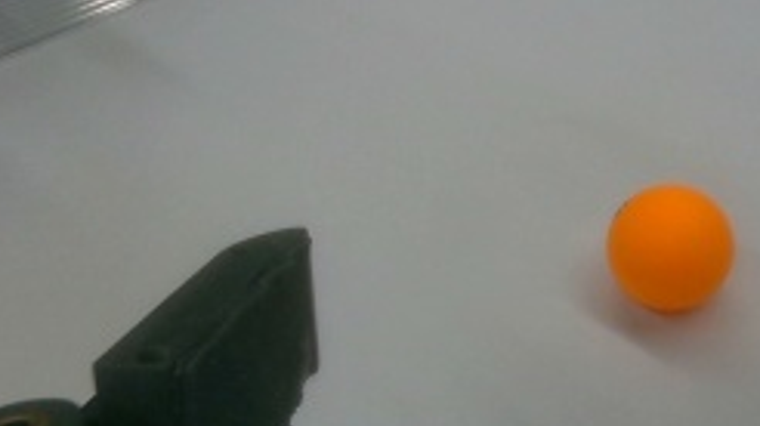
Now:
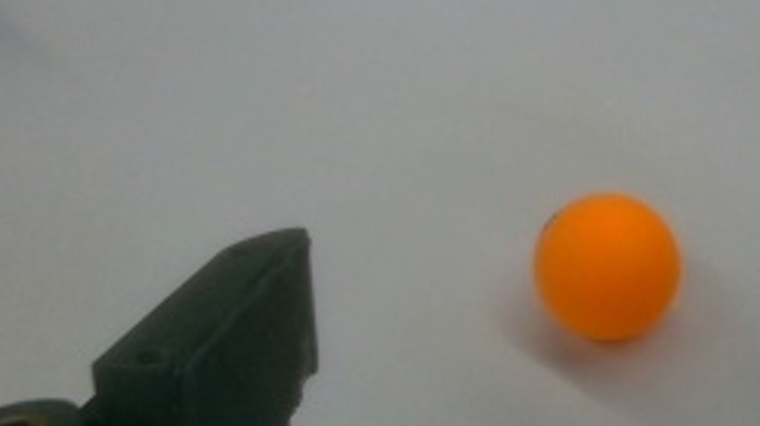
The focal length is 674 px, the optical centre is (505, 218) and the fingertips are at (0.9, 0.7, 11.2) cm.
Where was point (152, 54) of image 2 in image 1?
[261, 78]
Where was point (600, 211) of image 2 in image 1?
[665, 199]
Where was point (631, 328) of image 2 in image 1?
[691, 300]
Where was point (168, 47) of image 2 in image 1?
[274, 72]
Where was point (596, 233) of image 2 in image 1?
[661, 218]
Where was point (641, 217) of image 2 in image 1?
[700, 205]
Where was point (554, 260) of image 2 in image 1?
[625, 241]
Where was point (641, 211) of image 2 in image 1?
[700, 200]
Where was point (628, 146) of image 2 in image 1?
[683, 154]
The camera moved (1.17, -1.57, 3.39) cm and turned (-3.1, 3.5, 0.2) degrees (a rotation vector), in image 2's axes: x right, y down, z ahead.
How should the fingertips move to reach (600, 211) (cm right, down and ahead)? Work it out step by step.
In image 1: (665, 199)
Lens distortion: small
Corrected for the turn = (665, 199) rotated by (3.1, -3.5, -0.2) degrees = (622, 162)
Disparity in y = 162 - 211 = -49 px
Pixels from centre = 162 - 218 = -56 px
Depth = (focal length * move down - pixels from centre * move ahead) / disparity = (674 * (-1.57) - (-56) * 3.39) / (-49) = (-1058.18 - (-189.84)) / (-49) = -868.34 / (-49) = 17.7 cm
Right of the camera = (x - centre x) * depth / focal length = (600 - 505) * 17.7 / 674 = 2.5 cm
Down from the camera = (y - centre y) * depth / focal length = (211 - 218) * 17.7 / 674 = -0.2 cm
From the fingertips = (right, down, depth) - fingertips = (2.5, -0.2, 17.7) - (0.9, 0.7, 11.2) = (1.6, -0.9, 6.5) cm
Between the fingers? no
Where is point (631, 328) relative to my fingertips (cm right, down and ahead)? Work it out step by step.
In image 1: (691, 300)
Lens distortion: small
Corrected for the turn = (691, 300) rotated by (3.1, -3.5, -0.2) degrees = (647, 262)
Disparity in y = 262 - 328 = -66 px
Pixels from centre = 262 - 218 = 44 px
Depth = (focal length * move down - pixels from centre * move ahead) / disparity = (674 * (-1.57) - 44 * 3.39) / (-66) = (-1058.18 - 149.16) / (-66) = -1207.34 / (-66) = 18.3 cm
Right of the camera = (x - centre x) * depth / focal length = (631 - 505) * 18.3 / 674 = 3.4 cm
Down from the camera = (y - centre y) * depth / focal length = (328 - 218) * 18.3 / 674 = 3.0 cm
From the fingertips = (right, down, depth) - fingertips = (3.4, 3.0, 18.3) - (0.9, 0.7, 11.2) = (2.5, 2.3, 7.1) cm
Between the fingers? no
